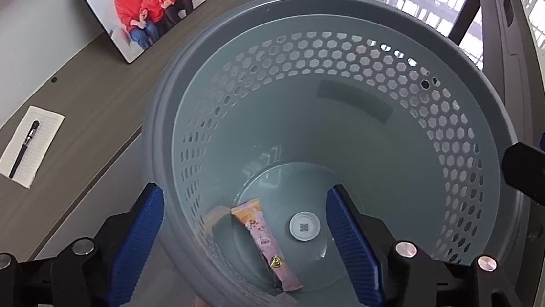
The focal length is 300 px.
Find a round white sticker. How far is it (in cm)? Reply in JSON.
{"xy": [304, 226], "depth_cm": 37.1}
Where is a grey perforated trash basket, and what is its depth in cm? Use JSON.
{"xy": [294, 5], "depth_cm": 23.7}
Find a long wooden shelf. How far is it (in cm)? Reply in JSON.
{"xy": [108, 98], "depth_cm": 59.2}
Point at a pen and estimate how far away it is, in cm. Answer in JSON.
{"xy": [22, 152], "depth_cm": 50.7}
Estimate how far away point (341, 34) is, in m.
0.260
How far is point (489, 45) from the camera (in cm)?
42.3
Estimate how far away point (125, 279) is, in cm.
7.0
